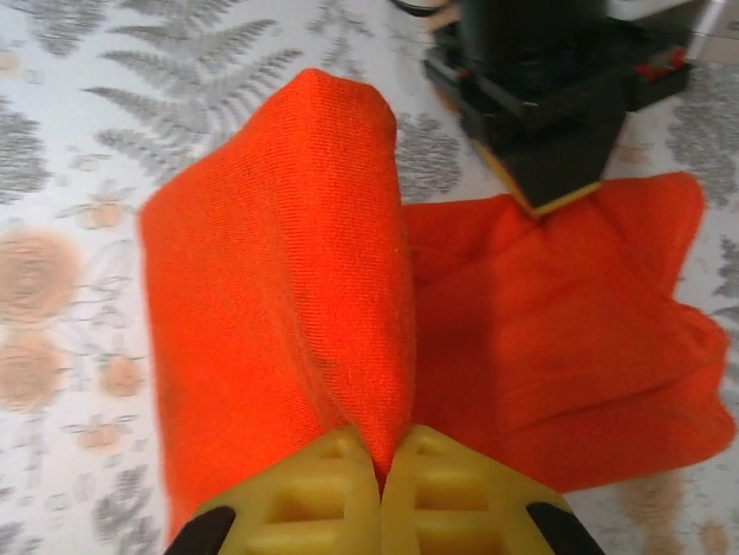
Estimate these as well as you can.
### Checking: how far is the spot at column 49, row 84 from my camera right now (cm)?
20.7 centimetres

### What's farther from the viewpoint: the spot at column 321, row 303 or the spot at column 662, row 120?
the spot at column 662, row 120

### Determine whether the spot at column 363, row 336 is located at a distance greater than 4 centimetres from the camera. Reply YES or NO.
YES

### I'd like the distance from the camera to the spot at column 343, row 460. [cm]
7.7 centimetres

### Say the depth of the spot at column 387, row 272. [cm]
8.6 centimetres

